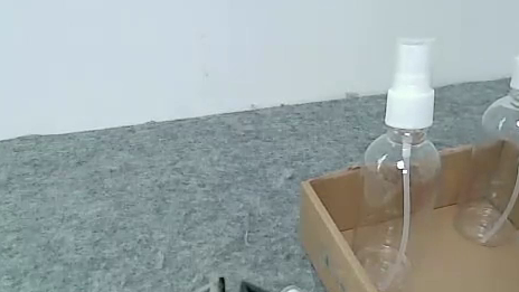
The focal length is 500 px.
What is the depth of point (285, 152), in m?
0.529
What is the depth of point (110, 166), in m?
0.510
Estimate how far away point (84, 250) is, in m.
0.425
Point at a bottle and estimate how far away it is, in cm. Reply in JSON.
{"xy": [402, 161], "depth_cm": 32.3}
